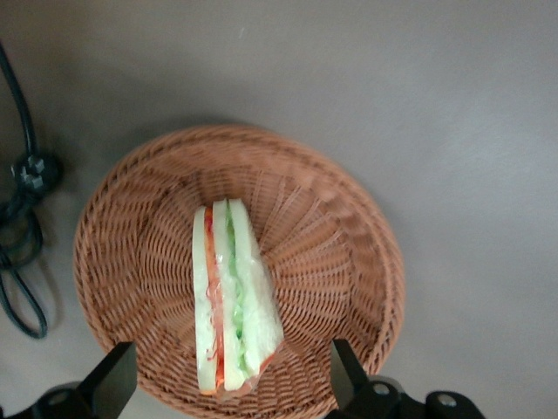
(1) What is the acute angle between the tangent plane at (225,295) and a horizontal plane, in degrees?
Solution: 47°
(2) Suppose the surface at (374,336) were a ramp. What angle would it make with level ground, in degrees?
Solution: 68°
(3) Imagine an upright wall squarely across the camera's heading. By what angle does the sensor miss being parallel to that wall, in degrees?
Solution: 72°
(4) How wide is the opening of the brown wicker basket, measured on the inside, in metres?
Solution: 0.267 metres
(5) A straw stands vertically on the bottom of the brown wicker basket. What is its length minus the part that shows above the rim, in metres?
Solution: 0.039 metres
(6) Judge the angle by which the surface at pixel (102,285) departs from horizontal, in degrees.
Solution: 58°
